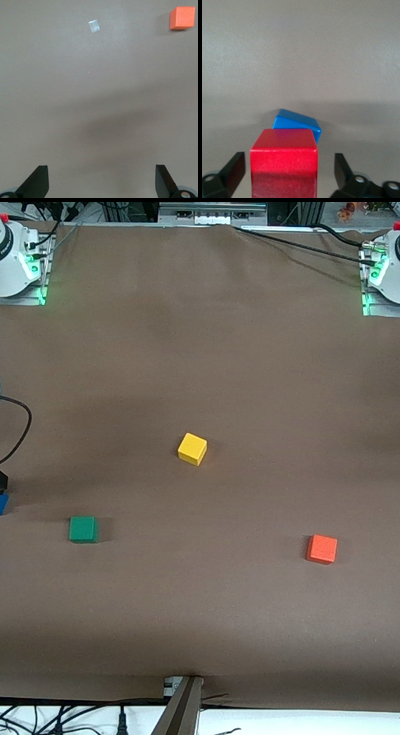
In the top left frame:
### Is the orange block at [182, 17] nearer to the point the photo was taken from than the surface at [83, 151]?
Yep.

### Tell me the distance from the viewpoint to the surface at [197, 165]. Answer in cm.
60.2 cm, roughly.

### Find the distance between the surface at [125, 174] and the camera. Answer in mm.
About 620 mm.

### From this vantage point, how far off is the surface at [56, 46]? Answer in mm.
It's about 535 mm away.

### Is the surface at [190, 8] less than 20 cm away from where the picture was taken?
Nope.

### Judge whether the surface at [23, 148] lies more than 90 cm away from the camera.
Nope.

